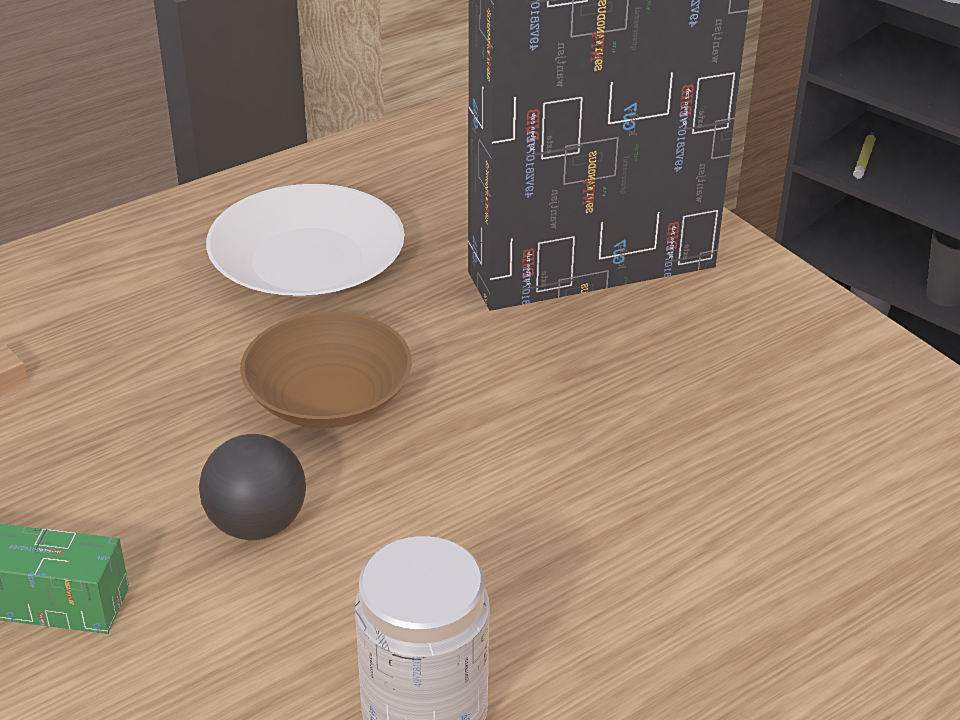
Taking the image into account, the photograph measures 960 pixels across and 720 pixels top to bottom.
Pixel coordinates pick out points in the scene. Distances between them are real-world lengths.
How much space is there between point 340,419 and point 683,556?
0.243 m

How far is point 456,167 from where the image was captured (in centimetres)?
132.7

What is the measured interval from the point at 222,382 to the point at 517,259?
0.235 metres

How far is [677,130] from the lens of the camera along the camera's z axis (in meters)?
1.119

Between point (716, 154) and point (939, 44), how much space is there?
54.42 inches

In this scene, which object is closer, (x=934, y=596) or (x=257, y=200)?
(x=934, y=596)

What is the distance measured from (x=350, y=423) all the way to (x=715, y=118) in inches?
13.81

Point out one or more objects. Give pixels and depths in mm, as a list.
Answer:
- ball (252, 487): 934 mm
- bowl (326, 368): 1105 mm

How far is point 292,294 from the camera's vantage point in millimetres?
1140

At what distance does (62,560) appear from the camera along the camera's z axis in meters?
0.900

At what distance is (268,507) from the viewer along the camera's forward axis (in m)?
0.938

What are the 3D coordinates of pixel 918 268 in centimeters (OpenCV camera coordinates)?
(70.2, -14.6, 245.7)

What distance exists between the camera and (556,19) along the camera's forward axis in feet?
3.379

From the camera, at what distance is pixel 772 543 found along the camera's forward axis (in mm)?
978

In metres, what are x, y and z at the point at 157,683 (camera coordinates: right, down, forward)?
(-0.186, 0.187, 0.887)

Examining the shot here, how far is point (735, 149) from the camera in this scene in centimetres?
280.2

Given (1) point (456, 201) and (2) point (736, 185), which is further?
(2) point (736, 185)

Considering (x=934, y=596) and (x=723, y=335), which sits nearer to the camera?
(x=934, y=596)
